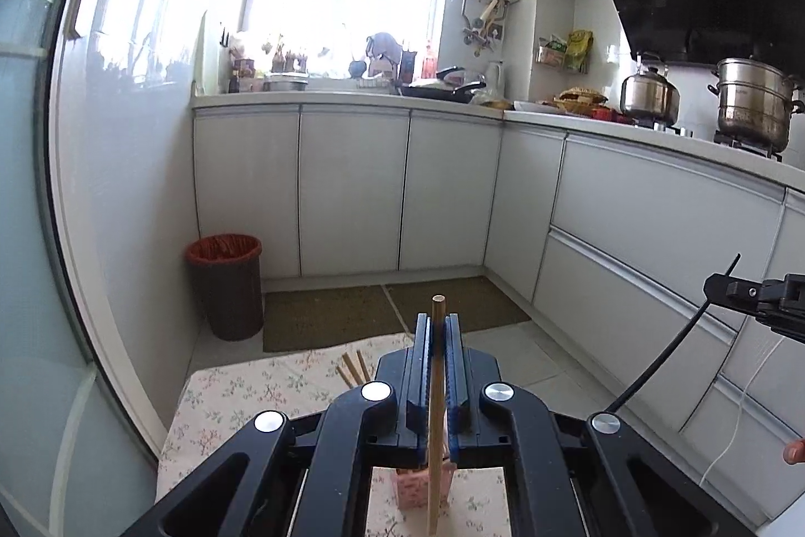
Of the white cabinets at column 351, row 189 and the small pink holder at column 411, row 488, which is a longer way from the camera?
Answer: The white cabinets.
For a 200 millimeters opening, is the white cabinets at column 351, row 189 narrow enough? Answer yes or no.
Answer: No.
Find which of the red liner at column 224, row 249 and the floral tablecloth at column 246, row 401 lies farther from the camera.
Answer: The red liner.
